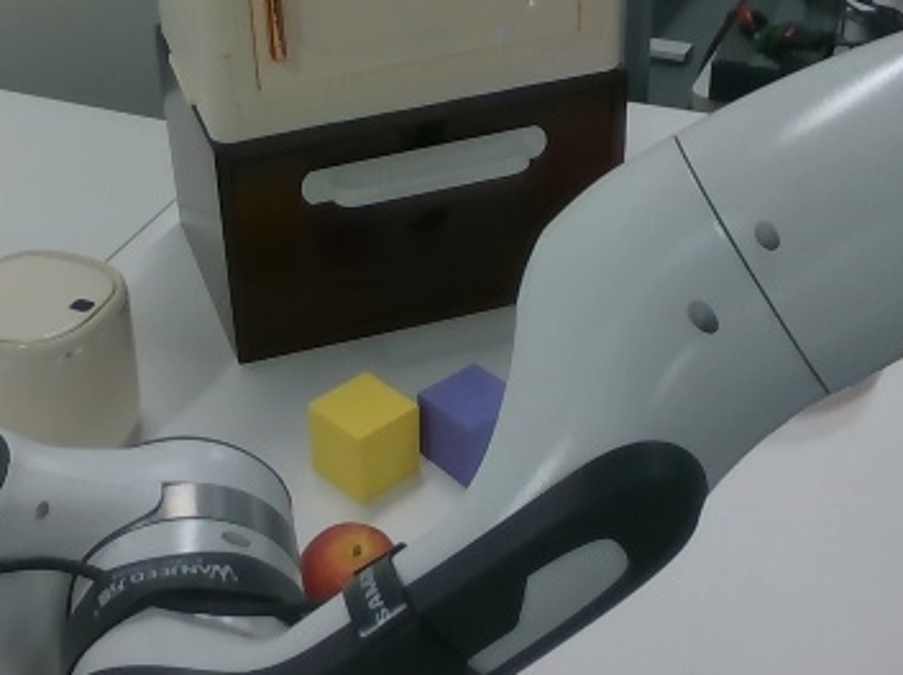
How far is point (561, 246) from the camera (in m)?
0.561
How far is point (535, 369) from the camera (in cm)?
54.1
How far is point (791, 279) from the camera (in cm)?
51.7
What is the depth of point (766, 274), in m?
0.519
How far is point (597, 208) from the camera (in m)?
0.559
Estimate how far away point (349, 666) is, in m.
0.528
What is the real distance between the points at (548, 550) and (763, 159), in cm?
15.0
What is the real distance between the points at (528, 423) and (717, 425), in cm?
6.5
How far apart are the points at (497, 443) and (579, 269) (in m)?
0.068
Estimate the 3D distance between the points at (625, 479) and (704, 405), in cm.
4.0
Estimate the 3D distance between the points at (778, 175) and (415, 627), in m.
0.194
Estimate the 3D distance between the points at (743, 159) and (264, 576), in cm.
23.5
